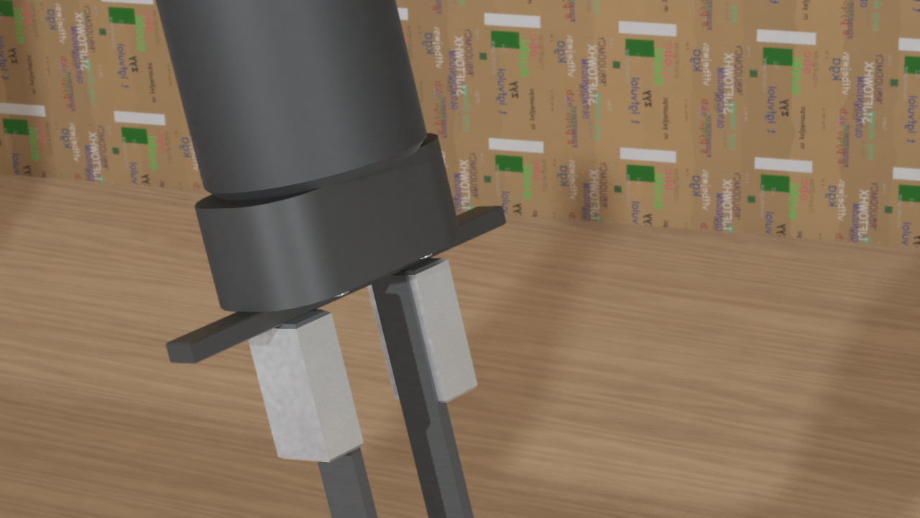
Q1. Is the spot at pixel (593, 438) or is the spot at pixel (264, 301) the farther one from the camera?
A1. spot at pixel (593, 438)

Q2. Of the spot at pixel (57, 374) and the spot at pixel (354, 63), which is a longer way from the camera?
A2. spot at pixel (57, 374)

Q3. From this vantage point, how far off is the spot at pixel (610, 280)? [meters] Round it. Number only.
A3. 3.0

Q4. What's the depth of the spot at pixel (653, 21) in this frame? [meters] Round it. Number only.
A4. 3.0

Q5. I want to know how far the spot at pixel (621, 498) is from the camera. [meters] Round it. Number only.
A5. 2.6

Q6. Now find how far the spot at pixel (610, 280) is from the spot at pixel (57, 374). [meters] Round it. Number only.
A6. 0.7

